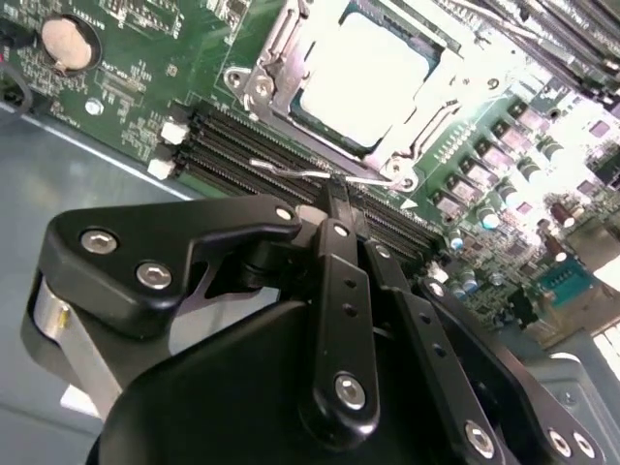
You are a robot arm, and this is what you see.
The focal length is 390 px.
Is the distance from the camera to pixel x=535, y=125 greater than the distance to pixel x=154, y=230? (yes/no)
Yes.
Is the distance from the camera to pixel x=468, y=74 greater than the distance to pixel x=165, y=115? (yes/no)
No.
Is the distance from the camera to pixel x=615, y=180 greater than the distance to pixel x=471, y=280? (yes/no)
No.
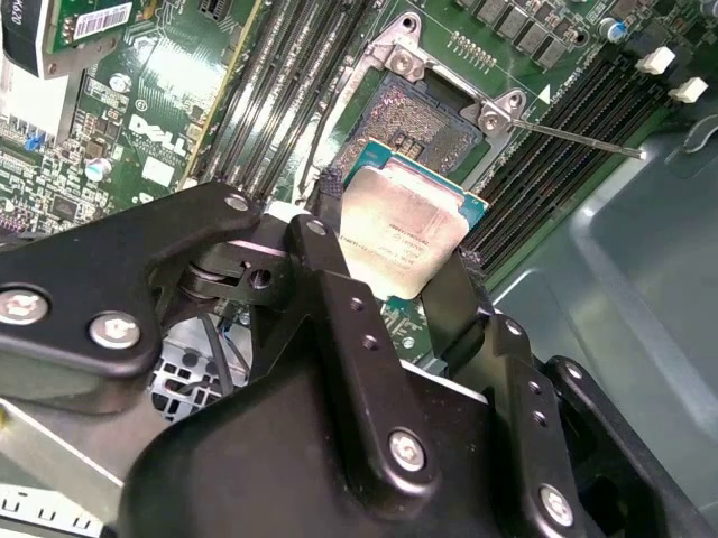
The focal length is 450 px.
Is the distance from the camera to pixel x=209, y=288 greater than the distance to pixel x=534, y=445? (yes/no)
Yes.
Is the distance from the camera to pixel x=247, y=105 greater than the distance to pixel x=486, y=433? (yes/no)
Yes.
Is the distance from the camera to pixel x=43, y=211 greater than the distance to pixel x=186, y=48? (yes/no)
Yes.
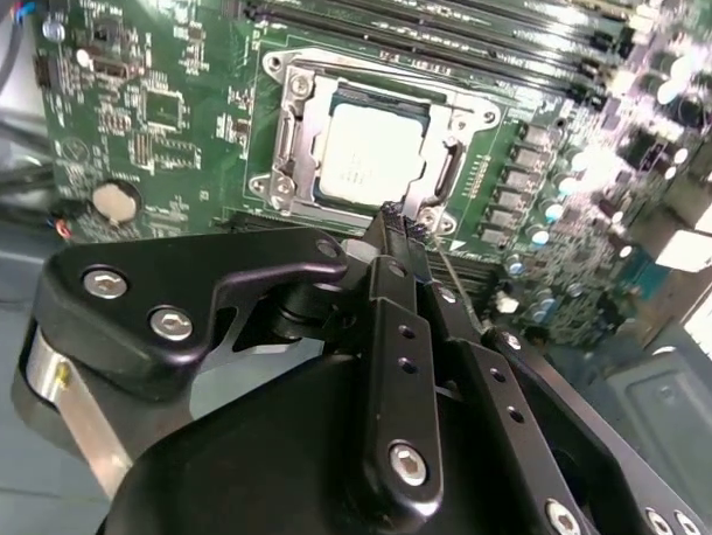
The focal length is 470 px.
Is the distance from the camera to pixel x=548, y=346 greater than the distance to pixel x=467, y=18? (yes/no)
Yes.
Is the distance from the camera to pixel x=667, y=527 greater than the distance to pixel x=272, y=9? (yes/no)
No.
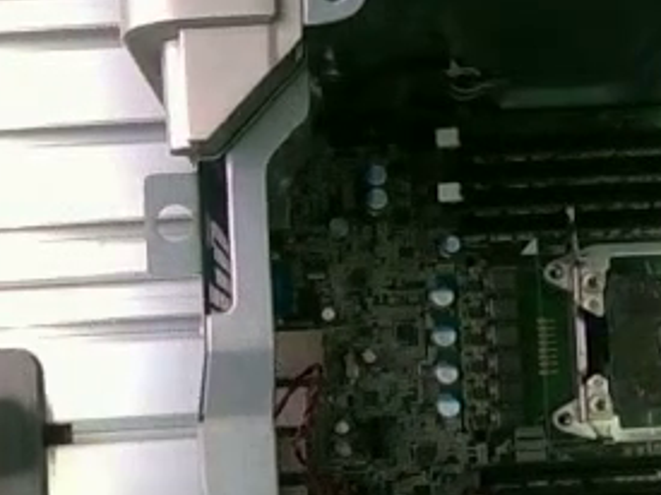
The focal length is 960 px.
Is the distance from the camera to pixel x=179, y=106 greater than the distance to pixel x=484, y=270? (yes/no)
No.
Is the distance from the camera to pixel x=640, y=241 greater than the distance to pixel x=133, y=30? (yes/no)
Yes.
